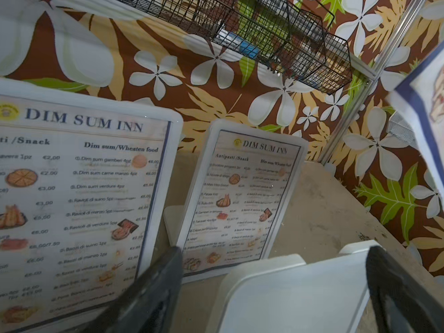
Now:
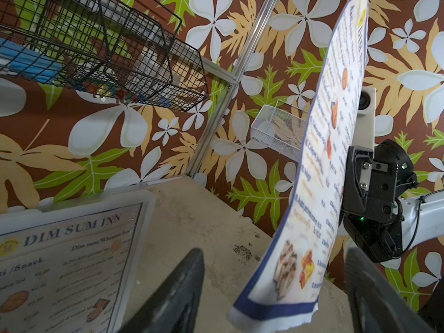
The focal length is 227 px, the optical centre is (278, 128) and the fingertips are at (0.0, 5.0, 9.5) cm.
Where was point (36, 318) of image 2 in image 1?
[240, 197]
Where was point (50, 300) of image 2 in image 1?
[247, 190]
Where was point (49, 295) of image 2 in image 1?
[247, 186]
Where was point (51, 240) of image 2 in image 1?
[253, 148]
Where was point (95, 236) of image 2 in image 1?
[273, 158]
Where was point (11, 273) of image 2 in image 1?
[236, 160]
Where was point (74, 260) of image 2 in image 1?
[260, 170]
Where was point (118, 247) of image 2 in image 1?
[282, 174]
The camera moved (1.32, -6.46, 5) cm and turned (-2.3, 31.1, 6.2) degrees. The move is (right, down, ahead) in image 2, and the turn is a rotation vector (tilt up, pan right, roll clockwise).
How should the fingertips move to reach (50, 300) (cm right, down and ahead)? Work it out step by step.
In image 1: (247, 190)
Lens distortion: small
Without the rotation = (247, 190) rotated by (2.3, -31.1, -6.2) degrees = (106, 206)
Disparity in y = 206 - 300 = -94 px
Pixels from centre = 206 - 128 = 78 px
Depth = (focal length * move down - pixels from centre * move ahead) / disparity = (227 * (-6.46) - 78 * 5) / (-94) = (-1466.42 - 390) / (-94) = -1856.42 / (-94) = 19.7 cm
Right of the camera ≈ -19.9 cm
Down from the camera ≈ 14.0 cm
Offset = (right, down, depth) - fingertips = (-19.9, 14.0, 19.7) - (0.0, 5.0, 9.5) = (-19.9, 9.0, 10.2) cm
Would closing now pinch that exact spot? no
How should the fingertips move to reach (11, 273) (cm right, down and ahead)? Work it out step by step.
In image 1: (236, 160)
Lens distortion: small
Without the rotation = (236, 160) rotated by (2.3, -31.1, -6.2) degrees = (83, 173)
Disparity in y = 173 - 273 = -100 px
Pixels from centre = 173 - 128 = 45 px
Depth = (focal length * move down - pixels from centre * move ahead) / disparity = (227 * (-6.46) - 45 * 5) / (-100) = (-1466.42 - 225) / (-100) = -1691.42 / (-100) = 16.9 cm
Right of the camera ≈ -20.0 cm
Down from the camera ≈ 10.1 cm
Offset = (right, down, depth) - fingertips = (-20.0, 10.1, 16.9) - (0.0, 5.0, 9.5) = (-20.0, 5.1, 7.4) cm
Would closing now pinch that exact spot? no
